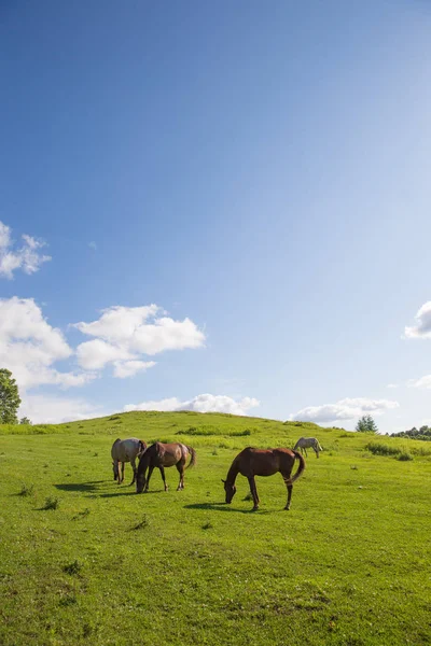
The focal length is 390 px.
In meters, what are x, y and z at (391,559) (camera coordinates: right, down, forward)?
(4.74, 6.37, 10.41)

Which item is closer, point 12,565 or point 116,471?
point 12,565

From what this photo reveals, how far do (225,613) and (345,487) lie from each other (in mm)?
13940

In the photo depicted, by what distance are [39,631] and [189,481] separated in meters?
14.3

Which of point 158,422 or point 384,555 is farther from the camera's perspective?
point 158,422

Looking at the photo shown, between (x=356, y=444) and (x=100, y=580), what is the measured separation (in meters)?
41.7

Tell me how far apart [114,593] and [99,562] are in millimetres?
1599

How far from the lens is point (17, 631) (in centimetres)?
746

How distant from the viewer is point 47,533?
1217cm

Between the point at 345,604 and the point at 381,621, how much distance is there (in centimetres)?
75

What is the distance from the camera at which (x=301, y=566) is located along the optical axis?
32.3 ft

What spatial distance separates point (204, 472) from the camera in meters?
24.4

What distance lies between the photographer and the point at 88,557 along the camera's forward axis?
10.4m

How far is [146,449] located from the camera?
1966cm

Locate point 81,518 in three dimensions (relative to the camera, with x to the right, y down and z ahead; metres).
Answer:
(-4.80, 6.99, 13.84)

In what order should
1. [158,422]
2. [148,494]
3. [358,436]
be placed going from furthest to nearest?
[158,422]
[358,436]
[148,494]

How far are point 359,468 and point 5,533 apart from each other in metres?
21.8

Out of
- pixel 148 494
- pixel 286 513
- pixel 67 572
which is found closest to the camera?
pixel 67 572

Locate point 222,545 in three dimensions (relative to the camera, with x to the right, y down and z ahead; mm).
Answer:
(203, 6439, 11195)

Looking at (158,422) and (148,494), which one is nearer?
(148,494)

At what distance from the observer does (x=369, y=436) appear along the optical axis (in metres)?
52.5

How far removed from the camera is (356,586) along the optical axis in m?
8.88

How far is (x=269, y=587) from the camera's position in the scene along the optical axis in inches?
348
